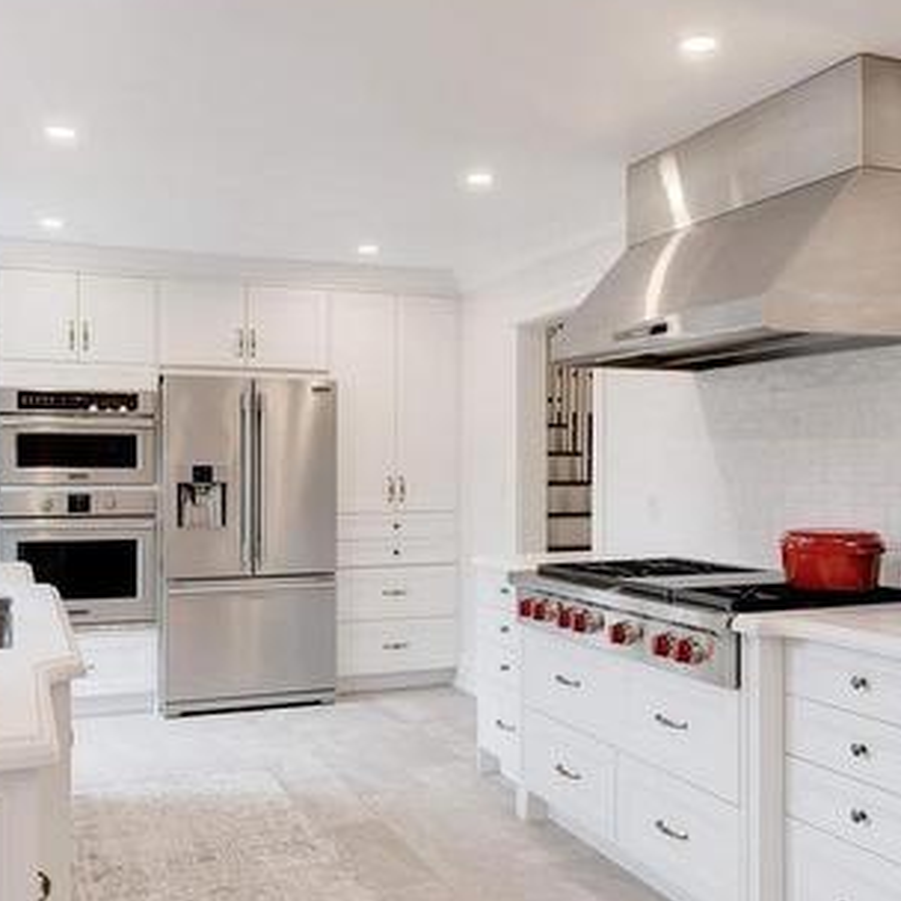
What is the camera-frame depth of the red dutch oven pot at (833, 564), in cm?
296.3
